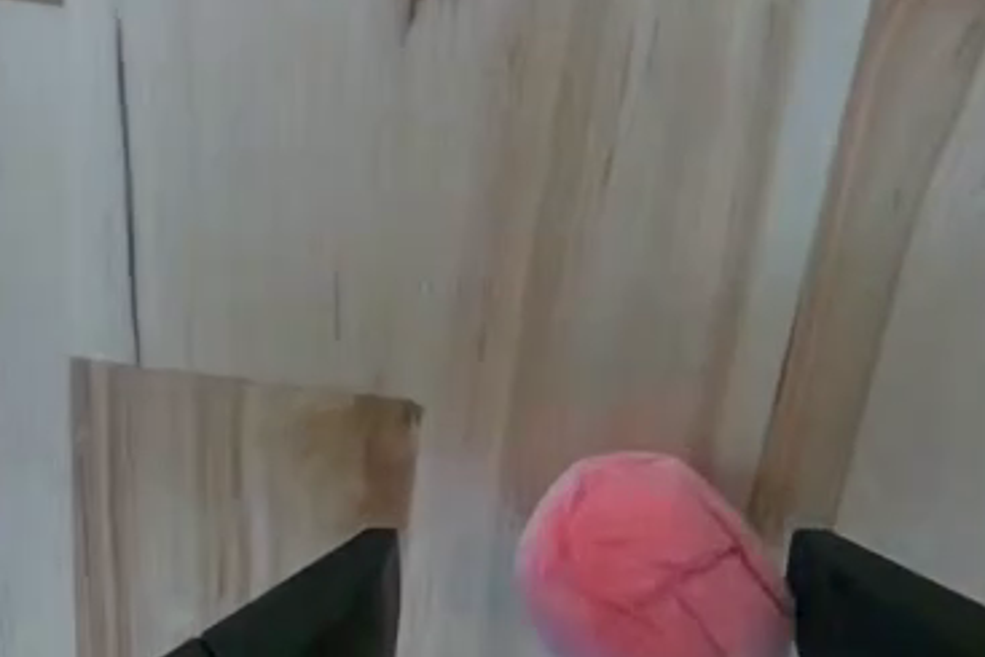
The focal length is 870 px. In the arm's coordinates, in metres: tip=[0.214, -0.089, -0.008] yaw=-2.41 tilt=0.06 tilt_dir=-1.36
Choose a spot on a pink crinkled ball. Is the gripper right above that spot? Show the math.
Pink crinkled ball: at (653, 593)
Where the gripper would land: (612, 575)
Error right in the image ≈ 0.003 m
Error up in the image ≈ 0.004 m
Image right, in the arm's axes = (cos(yaw), sin(yaw)) = (cos(-2.41), sin(-2.41)) = (-0.744, -0.668)
Image up, in the arm's axes = (-sin(yaw), cos(yaw)) = (0.668, -0.744)
Move = error right * image right + error up * image up = 0.003 * (-0.744, -0.668) + 0.004 * (0.668, -0.744) = (0.000, -0.005) m
Target = tip + move = (0.214, -0.089) + (0.000, -0.005) = (0.214, -0.094) m
Distance to move = sqrt(0.000^2 + (-0.005)^2) = 0.005 m
Lined up (within 0.02 m)? 0.005 < 0.02, so yes
